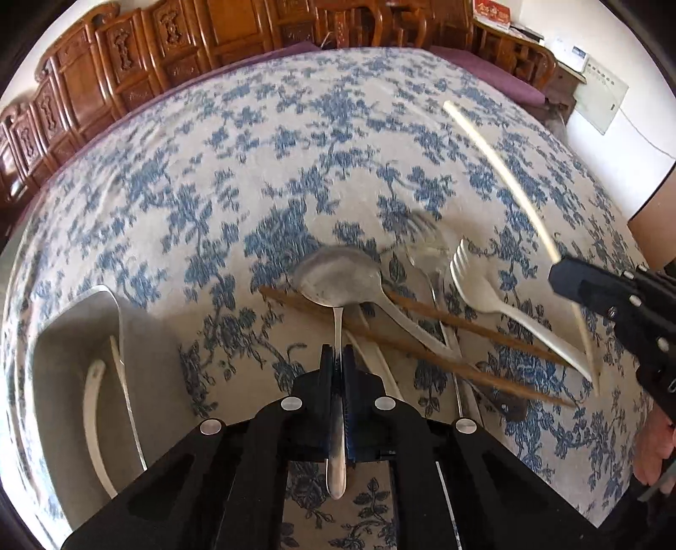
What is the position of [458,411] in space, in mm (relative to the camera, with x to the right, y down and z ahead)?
(65, 67, 118)

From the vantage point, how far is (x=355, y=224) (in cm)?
16.9

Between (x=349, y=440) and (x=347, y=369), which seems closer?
(x=349, y=440)

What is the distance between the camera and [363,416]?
76 mm

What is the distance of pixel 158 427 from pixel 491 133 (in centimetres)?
38.1

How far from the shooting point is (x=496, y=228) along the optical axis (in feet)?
0.547

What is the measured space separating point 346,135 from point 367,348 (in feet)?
0.627

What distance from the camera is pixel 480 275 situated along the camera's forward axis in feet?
0.488

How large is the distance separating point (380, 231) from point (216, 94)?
0.365 metres

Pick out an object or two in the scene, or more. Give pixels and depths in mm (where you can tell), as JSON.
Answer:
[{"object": "metal container", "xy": [84, 359]}, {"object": "white plastic fork", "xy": [473, 283], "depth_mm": 144}, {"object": "metal fork", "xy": [423, 245], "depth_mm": 160}, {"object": "metal spoon", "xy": [335, 277], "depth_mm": 151}]

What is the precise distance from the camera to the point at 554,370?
4.78 inches

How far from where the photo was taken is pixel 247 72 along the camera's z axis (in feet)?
1.078

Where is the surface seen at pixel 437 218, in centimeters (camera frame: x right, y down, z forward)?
(7.1, -4.9, 17.0)

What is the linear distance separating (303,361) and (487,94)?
46.8cm

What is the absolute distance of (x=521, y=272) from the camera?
151 millimetres

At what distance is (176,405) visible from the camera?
107 millimetres

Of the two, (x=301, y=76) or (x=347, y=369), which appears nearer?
(x=347, y=369)

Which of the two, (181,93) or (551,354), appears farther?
(181,93)
